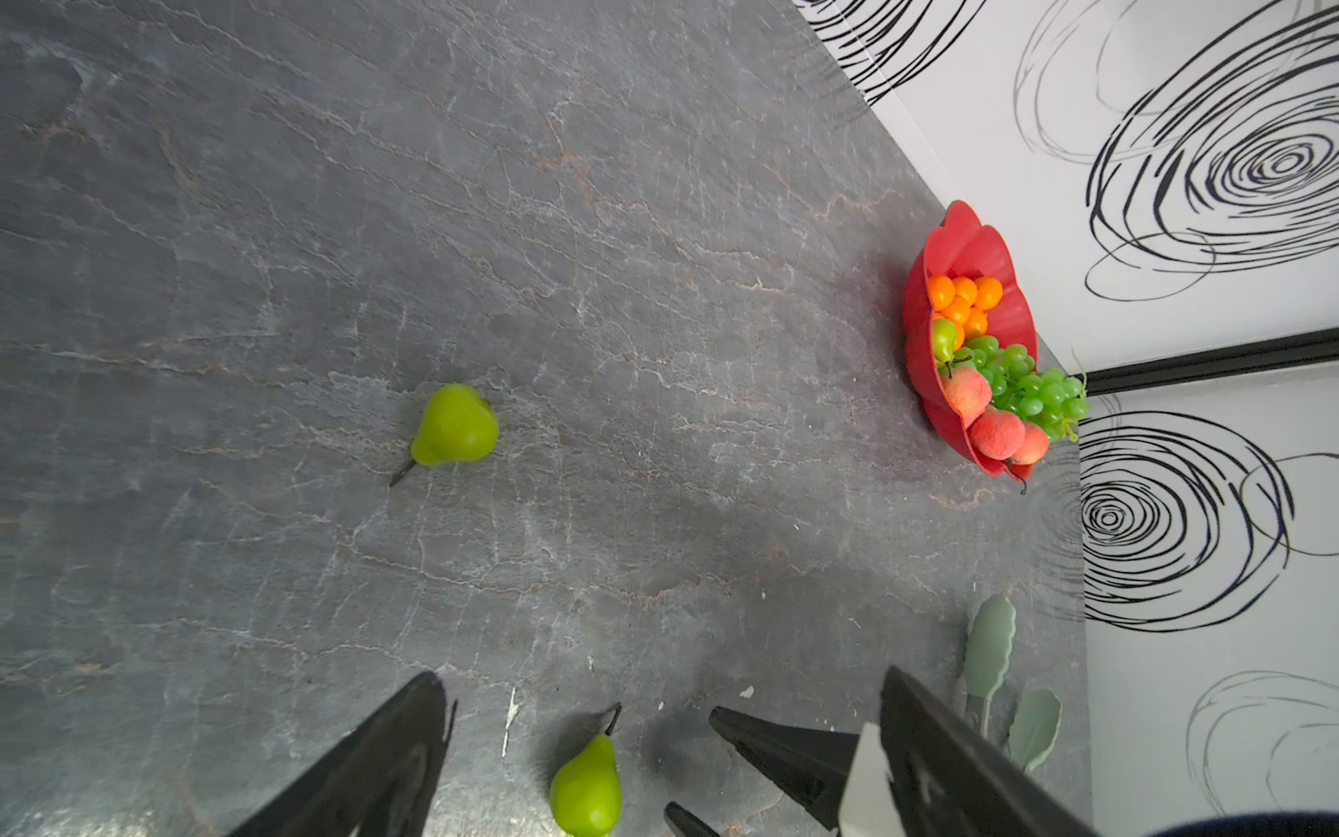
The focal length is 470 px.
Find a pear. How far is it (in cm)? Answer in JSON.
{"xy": [583, 792], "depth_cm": 19.5}
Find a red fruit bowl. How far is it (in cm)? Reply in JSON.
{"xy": [964, 248], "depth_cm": 48.4}
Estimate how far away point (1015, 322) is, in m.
0.522
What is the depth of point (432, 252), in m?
0.212
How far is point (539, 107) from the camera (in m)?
0.253
